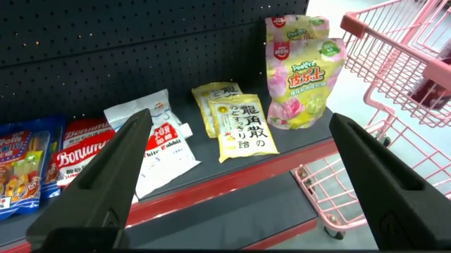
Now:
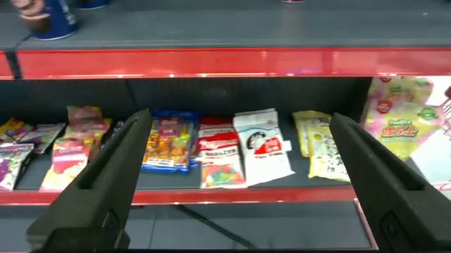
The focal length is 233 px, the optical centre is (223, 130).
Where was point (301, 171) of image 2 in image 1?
[208, 157]
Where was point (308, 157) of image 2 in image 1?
[216, 138]
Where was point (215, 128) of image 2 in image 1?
[86, 133]
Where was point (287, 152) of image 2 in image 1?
[187, 138]
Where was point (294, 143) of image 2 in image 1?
[195, 125]
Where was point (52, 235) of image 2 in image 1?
on the gripper
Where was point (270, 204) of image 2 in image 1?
[203, 205]
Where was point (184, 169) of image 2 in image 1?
[33, 204]
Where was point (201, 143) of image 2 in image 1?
[59, 158]
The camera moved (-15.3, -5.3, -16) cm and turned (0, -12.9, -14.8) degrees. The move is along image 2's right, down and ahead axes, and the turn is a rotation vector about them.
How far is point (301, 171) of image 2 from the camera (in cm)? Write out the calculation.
Match in image 1: (208, 157)
Lens distortion: small
Without the rotation = (208, 157) rotated by (0, 12.9, 14.8) degrees = (254, 159)
Parallax in x = 254 - 301 = -47 px
Pixels from centre = 254 - 223 = 31 px
Depth = (focal length * move right - pixels from centre * move ahead) / parallax = (233 * (-15.3) - 31 * (-16)) / (-47) = (-3564.9 - (-496)) / (-47) = -3068.9 / (-47) = 65.3 cm
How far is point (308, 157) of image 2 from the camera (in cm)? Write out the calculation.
Match in image 1: (216, 138)
Lens distortion: small
Without the rotation = (216, 138) rotated by (0, 12.9, 14.8) degrees = (267, 143)
Parallax in x = 267 - 308 = -41 px
Pixels from centre = 267 - 223 = 44 px
Depth = (focal length * move right - pixels from centre * move ahead) / parallax = (233 * (-15.3) - 44 * (-16)) / (-41) = (-3564.9 - (-704)) / (-41) = -2860.9 / (-41) = 69.8 cm
